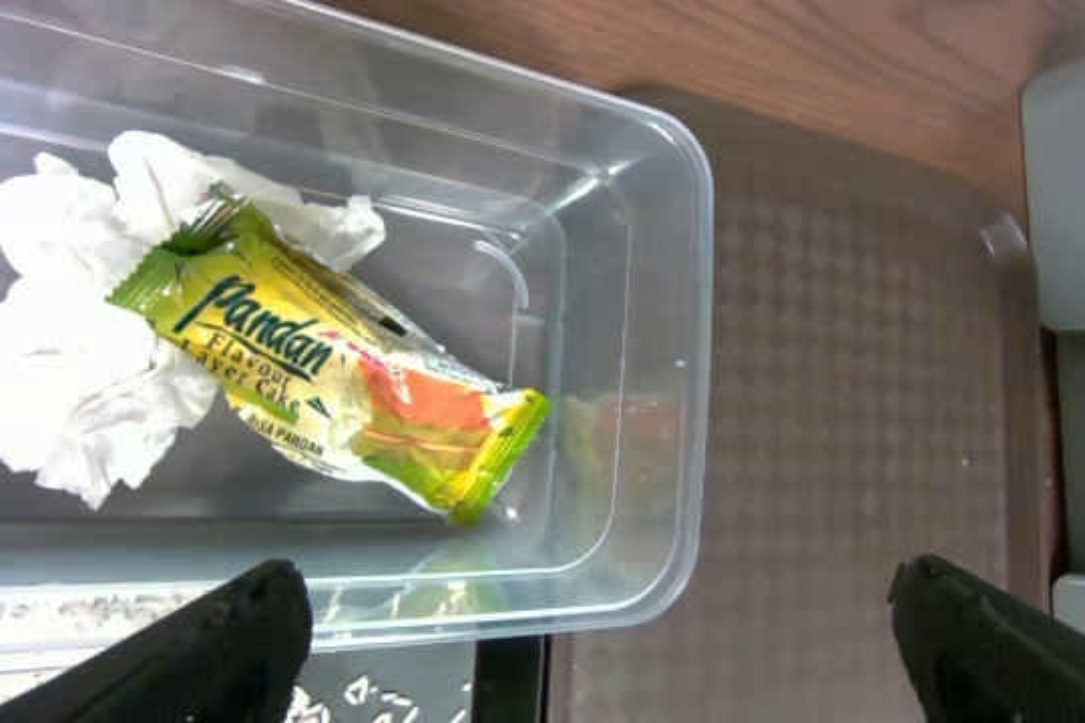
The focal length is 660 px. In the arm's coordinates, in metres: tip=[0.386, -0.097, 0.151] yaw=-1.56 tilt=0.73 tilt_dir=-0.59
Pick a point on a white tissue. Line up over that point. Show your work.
White tissue: pixel (77, 402)
Where the gripper would land: (400, 504)
Gap right in the picture: about -0.092 m
Gap up in the picture: about 0.031 m
Picture right, in the arm's axes = (cos(yaw), sin(yaw)) = (cos(-1.56), sin(-1.56)) = (0.011, -1.000)
Picture up, in the arm's axes = (-sin(yaw), cos(yaw)) = (1.000, 0.011)
Move = gap right * picture right + gap up * picture up = -0.092 * (0.011, -1.000) + 0.031 * (1.000, 0.011) = (0.030, 0.092) m
Goal = tip + move = (0.386, -0.097) + (0.030, 0.092) = (0.416, -0.005) m
Length of the move = sqrt(0.030^2 + 0.092^2) = 0.097 m
Lined up already (within 0.02 m)? 0.097 >= 0.02, so no
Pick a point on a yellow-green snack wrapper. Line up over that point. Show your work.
Yellow-green snack wrapper: pixel (344, 384)
Where the gripper would land: (400, 504)
Gap right in the picture: about -0.023 m
Gap up in the picture: about 0.039 m
Picture right, in the arm's axes = (cos(yaw), sin(yaw)) = (cos(-1.56), sin(-1.56)) = (0.011, -1.000)
Picture up, in the arm's axes = (-sin(yaw), cos(yaw)) = (1.000, 0.011)
Move = gap right * picture right + gap up * picture up = -0.023 * (0.011, -1.000) + 0.039 * (1.000, 0.011) = (0.039, 0.023) m
Goal = tip + move = (0.386, -0.097) + (0.039, 0.023) = (0.425, -0.074) m
Length of the move = sqrt(0.039^2 + 0.023^2) = 0.045 m
Lined up already (within 0.02 m)? 0.045 >= 0.02, so no
